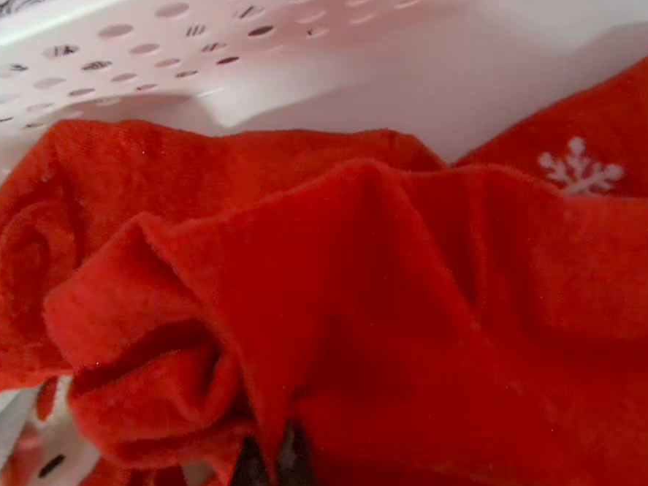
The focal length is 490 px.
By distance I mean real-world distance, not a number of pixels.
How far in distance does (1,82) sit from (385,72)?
0.391 feet

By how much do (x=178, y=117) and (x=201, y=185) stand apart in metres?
0.033

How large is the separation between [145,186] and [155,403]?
81mm

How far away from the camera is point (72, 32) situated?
10.3 centimetres

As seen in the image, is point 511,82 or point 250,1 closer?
point 250,1

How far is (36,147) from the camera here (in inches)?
5.44

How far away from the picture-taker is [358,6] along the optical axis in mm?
139

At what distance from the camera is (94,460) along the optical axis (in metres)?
0.133

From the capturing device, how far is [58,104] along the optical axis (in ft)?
0.473

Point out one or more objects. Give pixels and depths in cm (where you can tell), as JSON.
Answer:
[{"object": "white basket", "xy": [188, 4], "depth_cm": 10.7}, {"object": "red sock", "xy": [453, 299]}]

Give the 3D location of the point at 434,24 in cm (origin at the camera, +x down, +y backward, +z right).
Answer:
(-7.0, -16.5, 3.7)

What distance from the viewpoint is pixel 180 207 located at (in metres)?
0.155

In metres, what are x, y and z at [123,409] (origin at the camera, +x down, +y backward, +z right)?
(0.027, -0.088, -0.036)

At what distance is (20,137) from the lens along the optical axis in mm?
160

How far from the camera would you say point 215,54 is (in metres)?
0.141

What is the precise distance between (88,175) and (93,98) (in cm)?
2.5

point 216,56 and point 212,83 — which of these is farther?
point 212,83

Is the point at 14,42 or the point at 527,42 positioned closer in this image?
the point at 14,42
